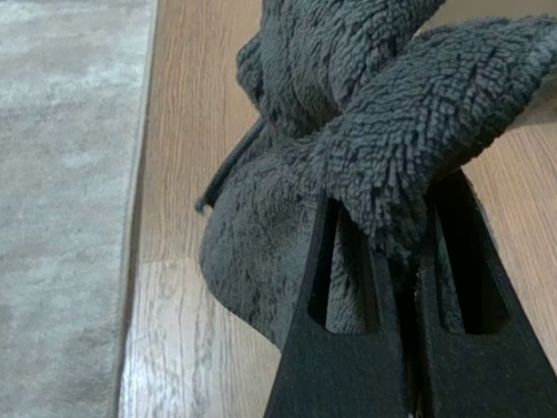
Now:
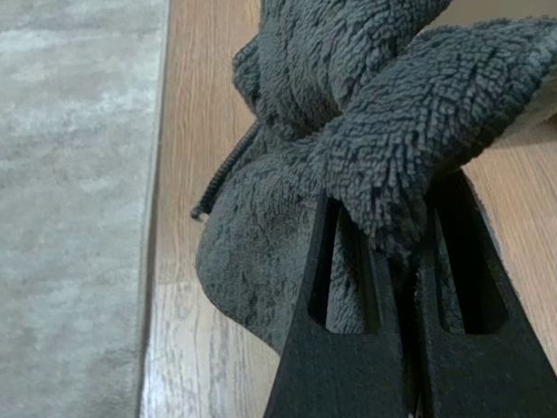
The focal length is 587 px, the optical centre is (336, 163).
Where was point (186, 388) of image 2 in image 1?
[169, 370]
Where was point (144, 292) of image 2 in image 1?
[126, 270]
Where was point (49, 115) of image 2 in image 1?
[32, 88]
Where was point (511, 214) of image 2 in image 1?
[511, 195]
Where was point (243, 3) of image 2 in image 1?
out of view
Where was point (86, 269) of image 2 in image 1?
[66, 245]
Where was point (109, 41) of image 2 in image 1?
[97, 14]
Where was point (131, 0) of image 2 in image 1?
out of view
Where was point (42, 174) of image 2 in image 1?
[23, 148]
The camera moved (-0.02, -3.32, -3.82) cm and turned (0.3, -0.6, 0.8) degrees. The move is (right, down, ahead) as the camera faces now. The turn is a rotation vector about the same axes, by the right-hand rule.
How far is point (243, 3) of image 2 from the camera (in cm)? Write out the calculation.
In image 1: out of view, so can't triangulate
Depth ≈ 133.4 cm
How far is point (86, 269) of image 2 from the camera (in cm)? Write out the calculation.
In image 1: (66, 245)
Lens distortion: small
Without the rotation = (66, 245) rotated by (-0.3, 0.6, -0.8) degrees = (74, 251)
Shift in y = 251 - 269 = -18 px
Pixels from centre = 251 - 163 = 88 px
Depth = (focal length · move down - pixels from centre · move ahead) / shift = (587 · (-3.32) - 88 · (-3.82)) / (-18) = (-1948.84 - (-336.16)) / (-18) = -1612.68 / (-18) = 89.6 cm
